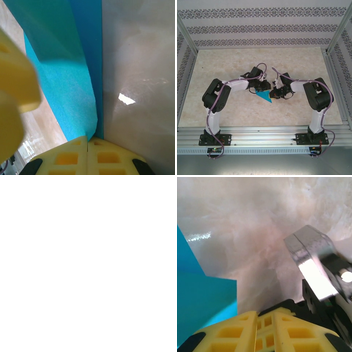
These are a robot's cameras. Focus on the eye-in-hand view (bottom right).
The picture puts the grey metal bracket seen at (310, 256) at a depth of 7.5 cm.
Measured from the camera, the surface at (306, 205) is 17.3 cm away.
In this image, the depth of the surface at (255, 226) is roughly 12.6 cm.
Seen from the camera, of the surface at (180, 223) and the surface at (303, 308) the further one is the surface at (303, 308).
